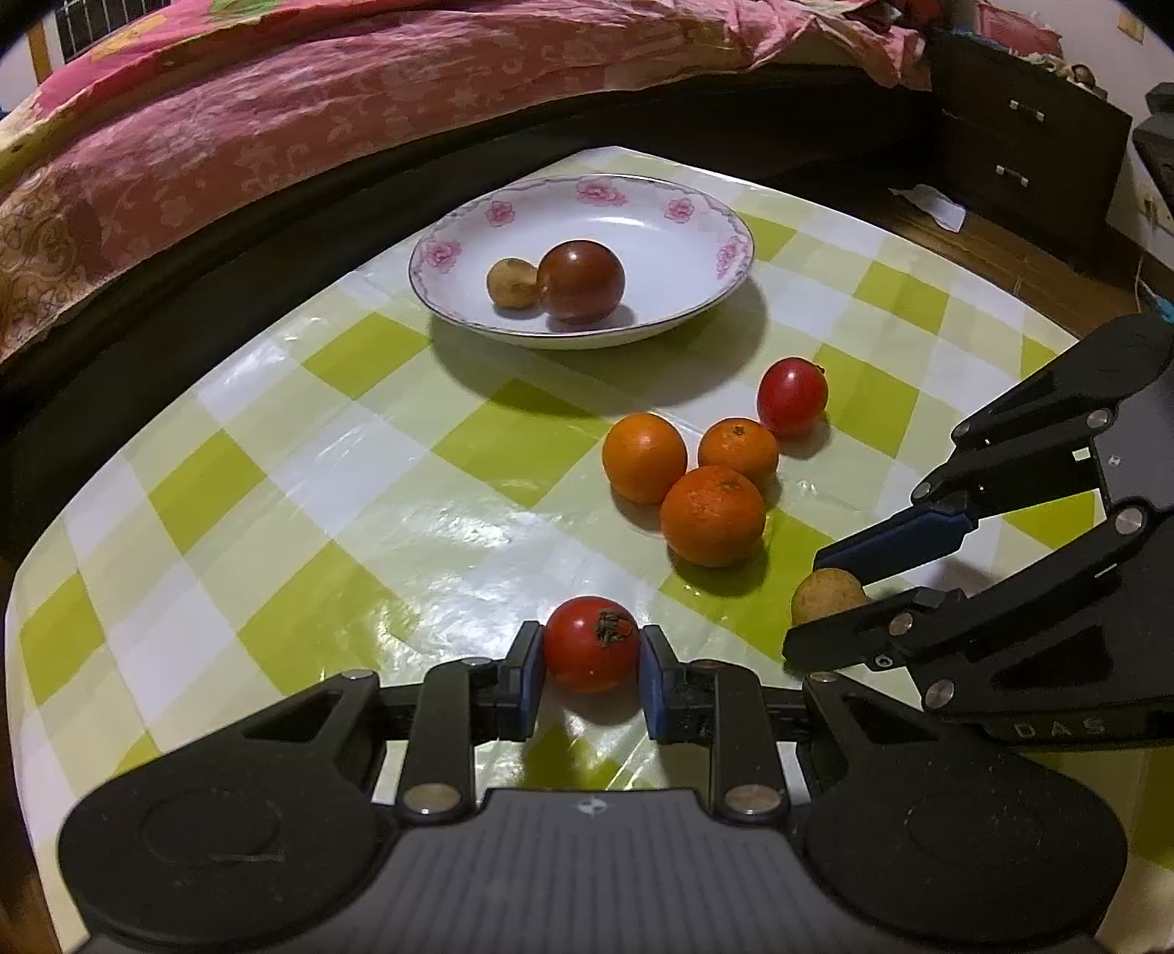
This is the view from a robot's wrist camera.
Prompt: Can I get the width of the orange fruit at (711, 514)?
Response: 0.03 m

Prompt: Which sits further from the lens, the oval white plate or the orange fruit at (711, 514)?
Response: the oval white plate

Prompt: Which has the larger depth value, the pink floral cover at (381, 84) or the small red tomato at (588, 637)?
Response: the pink floral cover

